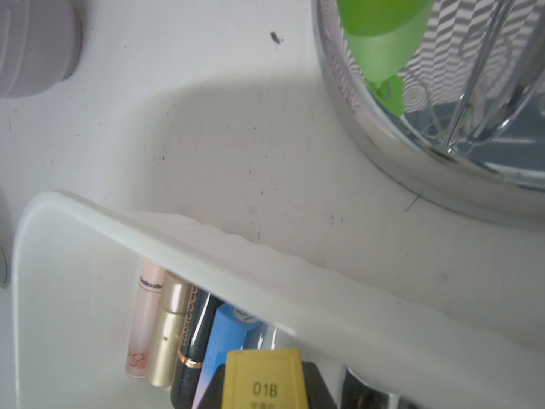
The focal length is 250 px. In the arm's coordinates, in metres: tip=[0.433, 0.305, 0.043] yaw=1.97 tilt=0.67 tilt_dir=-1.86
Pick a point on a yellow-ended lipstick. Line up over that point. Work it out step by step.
Yellow-ended lipstick: at (264, 395)
Where the gripper would land: (292, 343)
Gap right in the picture ≈ 0.012 m (as if seen from straight overhead; perspective puts the point's pixel left of the landing spot)
Gap up in the picture ≈ 0.011 m (as if seen from straight overhead; perspective puts the point's pixel below the landing spot)
Picture right, in the arm's axes = (cos(yaw), sin(yaw)) = (cos(1.97), sin(1.97)) = (-0.389, 0.921)
Picture up, in the arm's axes = (-sin(yaw), cos(yaw)) = (-0.921, -0.389)
Move = gap right × picture right + gap up × picture up = 0.012 × (-0.389, 0.921) + 0.011 × (-0.921, -0.389) = (-0.015, 0.007) m
New position = tip + move = (0.433, 0.305) + (-0.015, 0.007) = (0.418, 0.312) m
Distance to move = √((-0.015)² + 0.007²) = 0.017 m
Lined up before moving (within 0.02 m)? 0.017 < 0.02, so yes
